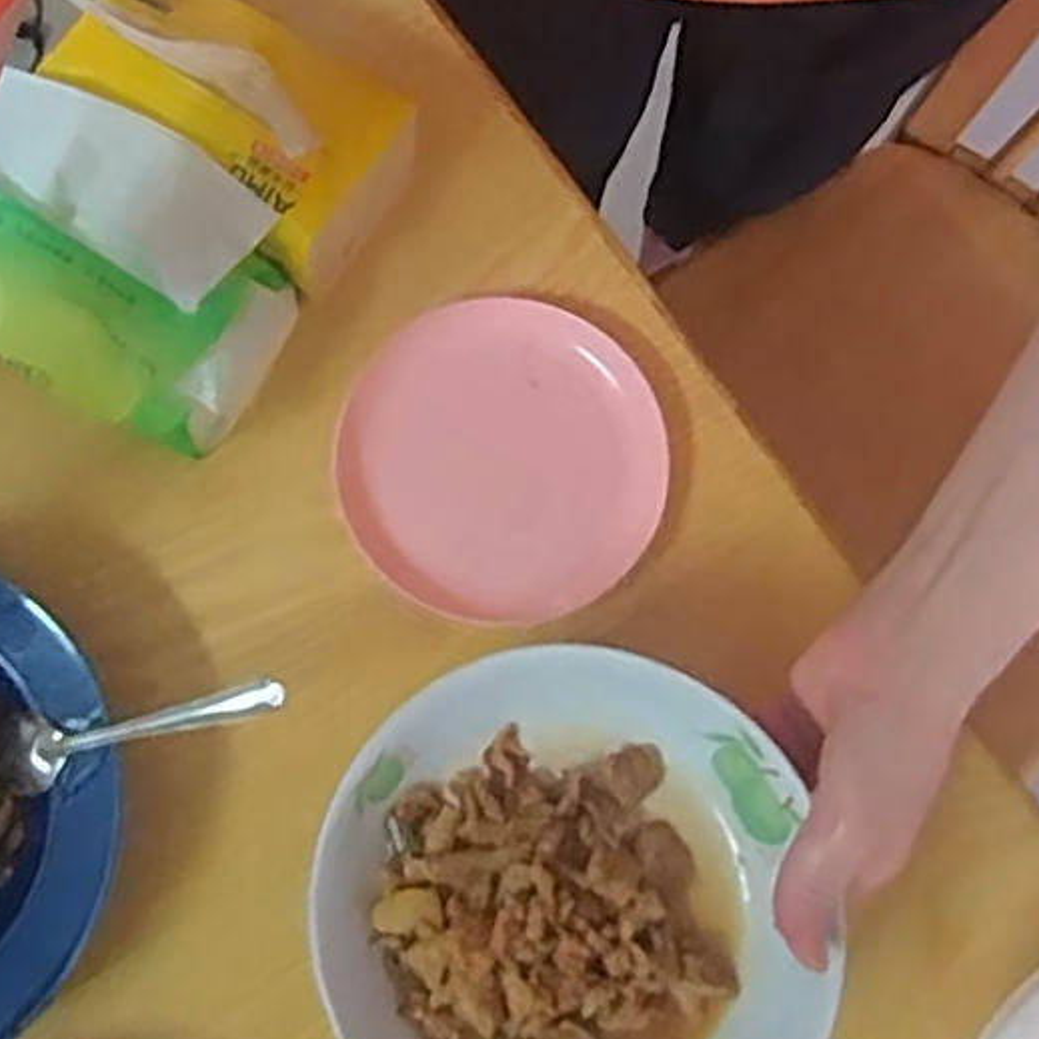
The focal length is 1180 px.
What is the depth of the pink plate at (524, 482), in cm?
54.4
